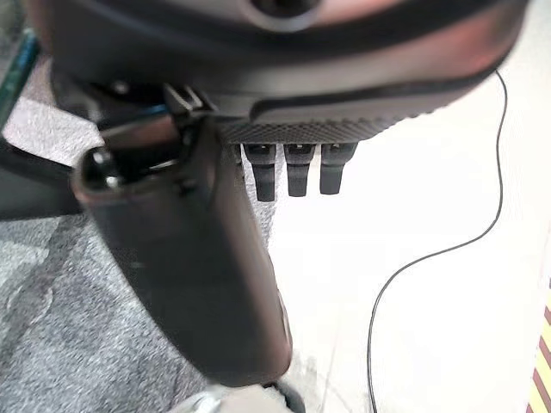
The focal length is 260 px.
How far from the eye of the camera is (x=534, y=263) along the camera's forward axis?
0.525 meters

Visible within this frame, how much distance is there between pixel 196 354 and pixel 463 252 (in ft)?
2.010

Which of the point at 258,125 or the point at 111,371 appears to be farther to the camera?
the point at 111,371

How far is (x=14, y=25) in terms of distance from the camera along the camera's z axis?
195 mm

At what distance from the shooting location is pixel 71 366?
1.312 feet

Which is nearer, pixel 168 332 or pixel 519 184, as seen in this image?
pixel 168 332

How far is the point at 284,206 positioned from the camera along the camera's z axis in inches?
21.15

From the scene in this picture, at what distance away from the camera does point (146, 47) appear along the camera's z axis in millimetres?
42

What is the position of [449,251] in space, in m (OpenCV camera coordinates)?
(0.359, 0.077, 0.528)

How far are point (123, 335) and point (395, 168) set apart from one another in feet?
2.105

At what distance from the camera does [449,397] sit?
41.5cm

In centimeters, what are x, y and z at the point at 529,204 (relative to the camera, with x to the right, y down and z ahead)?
(58.4, -2.3, 58.6)

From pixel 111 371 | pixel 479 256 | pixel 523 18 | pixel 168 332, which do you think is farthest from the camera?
pixel 479 256

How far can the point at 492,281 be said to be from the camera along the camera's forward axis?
505mm

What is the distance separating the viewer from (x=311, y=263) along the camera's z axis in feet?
1.612

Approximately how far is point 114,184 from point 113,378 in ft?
1.562

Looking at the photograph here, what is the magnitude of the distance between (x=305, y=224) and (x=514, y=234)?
456 millimetres

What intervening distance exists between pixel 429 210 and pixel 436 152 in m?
0.169

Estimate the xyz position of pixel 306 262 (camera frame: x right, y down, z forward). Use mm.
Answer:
(59, 93, 491)

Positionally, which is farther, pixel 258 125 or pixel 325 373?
pixel 325 373

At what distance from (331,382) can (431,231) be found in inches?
14.16

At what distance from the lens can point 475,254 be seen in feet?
1.732

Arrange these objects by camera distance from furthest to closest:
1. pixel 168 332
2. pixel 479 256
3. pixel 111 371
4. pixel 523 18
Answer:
pixel 479 256
pixel 111 371
pixel 168 332
pixel 523 18
